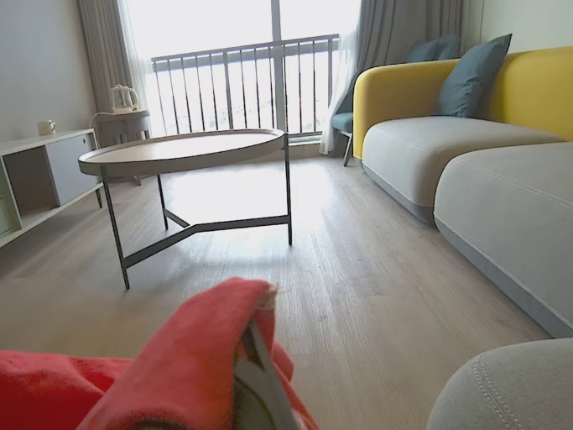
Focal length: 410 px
Of the point at (460, 72) and the point at (558, 132), which one is farther from the camera? -> point at (460, 72)
i need the depth for the point at (430, 198)
Measure in meters. Number only. -> 1.70
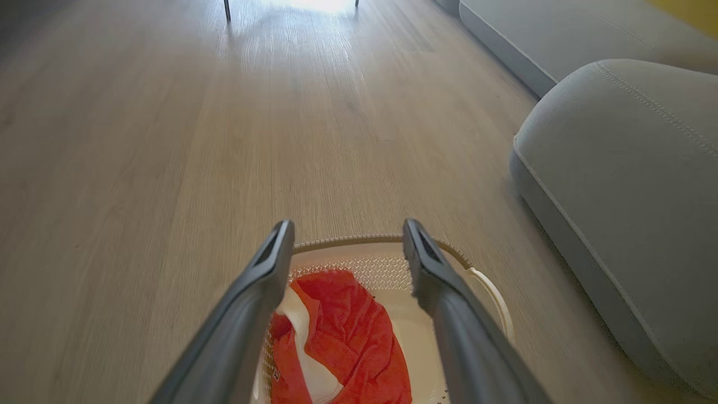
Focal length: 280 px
Of the point at (197, 293) and the point at (522, 146), which one is farther from the camera? -> point at (522, 146)
i need the depth for the point at (328, 209)
Measure in meters. Number only. -> 0.58
